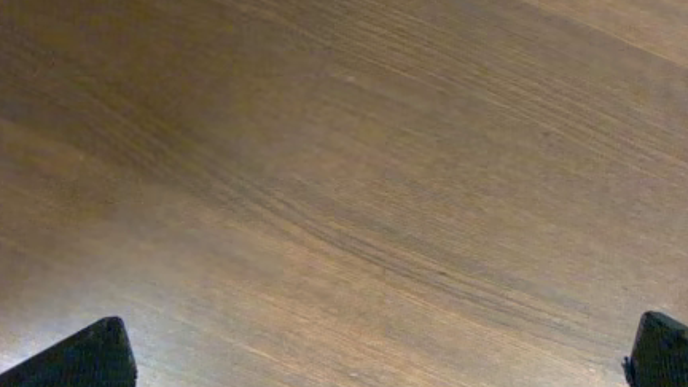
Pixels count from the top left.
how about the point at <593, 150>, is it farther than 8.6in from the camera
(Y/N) Y
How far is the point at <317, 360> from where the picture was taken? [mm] 451
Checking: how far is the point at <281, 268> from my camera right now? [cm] 45.7
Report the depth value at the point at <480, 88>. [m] 0.450
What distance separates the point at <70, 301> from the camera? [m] 0.471
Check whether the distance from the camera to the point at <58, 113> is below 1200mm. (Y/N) Y
